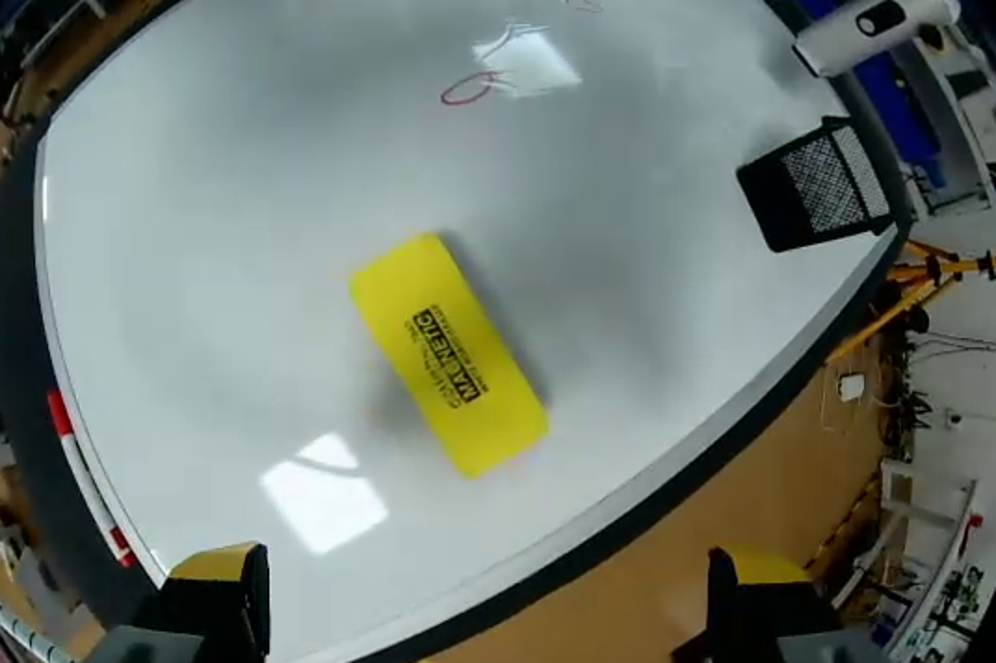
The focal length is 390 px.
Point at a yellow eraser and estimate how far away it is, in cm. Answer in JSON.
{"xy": [424, 314], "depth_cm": 17.0}
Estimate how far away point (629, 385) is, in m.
0.213
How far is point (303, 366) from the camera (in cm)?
18.8
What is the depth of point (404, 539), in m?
0.200
